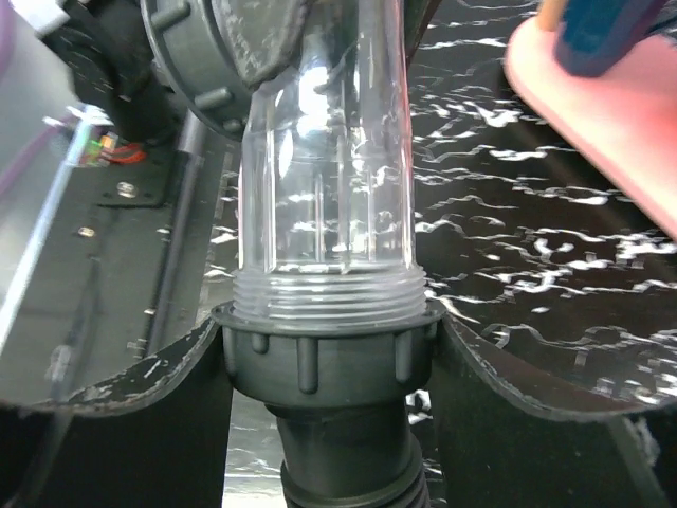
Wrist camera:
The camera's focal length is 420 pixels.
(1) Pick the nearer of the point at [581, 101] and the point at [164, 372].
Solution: the point at [164, 372]
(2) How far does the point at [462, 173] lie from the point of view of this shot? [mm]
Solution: ~417 mm
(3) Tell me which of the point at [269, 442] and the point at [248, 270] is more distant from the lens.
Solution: the point at [248, 270]
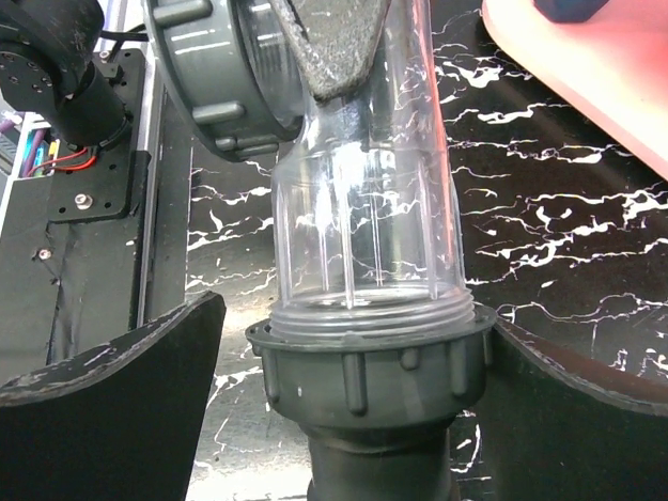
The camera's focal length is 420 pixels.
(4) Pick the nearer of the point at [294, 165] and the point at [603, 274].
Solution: the point at [294, 165]
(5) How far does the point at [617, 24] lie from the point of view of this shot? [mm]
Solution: ~397 mm
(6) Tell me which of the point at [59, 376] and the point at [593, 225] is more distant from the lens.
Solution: the point at [593, 225]
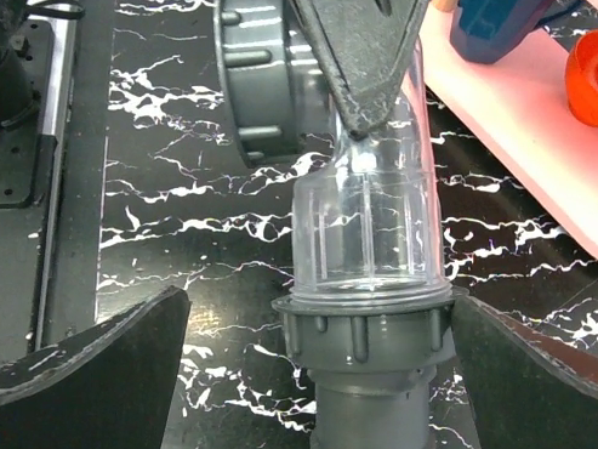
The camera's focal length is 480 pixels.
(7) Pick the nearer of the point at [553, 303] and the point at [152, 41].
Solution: the point at [553, 303]
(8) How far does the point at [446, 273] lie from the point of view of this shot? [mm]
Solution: ~420 mm
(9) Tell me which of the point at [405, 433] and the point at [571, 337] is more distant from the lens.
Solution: the point at [571, 337]
